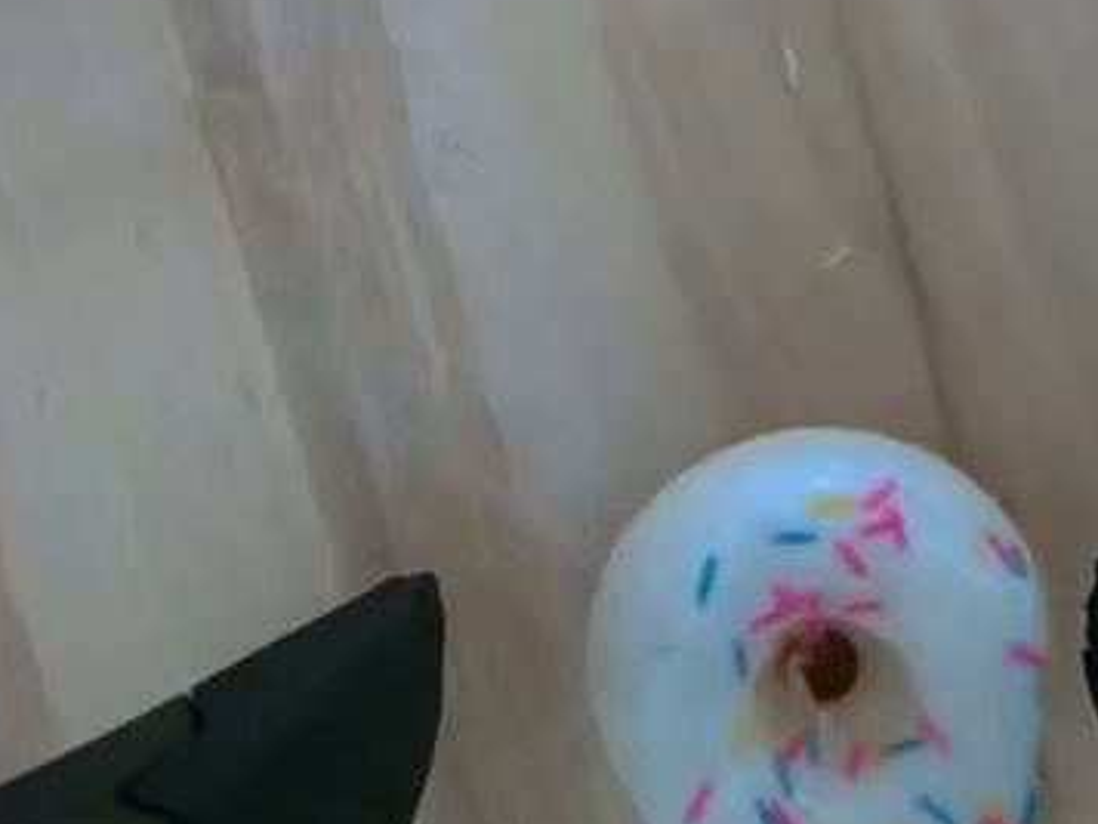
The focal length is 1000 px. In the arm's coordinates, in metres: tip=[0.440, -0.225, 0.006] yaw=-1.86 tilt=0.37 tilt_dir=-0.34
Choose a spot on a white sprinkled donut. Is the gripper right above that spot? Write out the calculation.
White sprinkled donut: pixel (834, 677)
Spot straight below the gripper: (757, 591)
Gap right in the picture ~ 0.008 m
Gap up in the picture ~ -0.009 m
Picture right, in the arm's axes = (cos(yaw), sin(yaw)) = (cos(-1.86), sin(-1.86)) = (-0.285, -0.958)
Picture up, in the arm's axes = (-sin(yaw), cos(yaw)) = (0.958, -0.285)
Move = gap right * picture right + gap up * picture up = 0.008 * (-0.285, -0.958) + (-0.009) * (0.958, -0.285) = (-0.011, -0.005) m
Goal = tip + move = (0.440, -0.225) + (-0.011, -0.005) = (0.429, -0.230) m
Length of the move = sqrt((-0.011)**2 + (-0.005)**2) = 0.012 m
Lined up (within 0.02 m)? 0.012 < 0.02, so yes
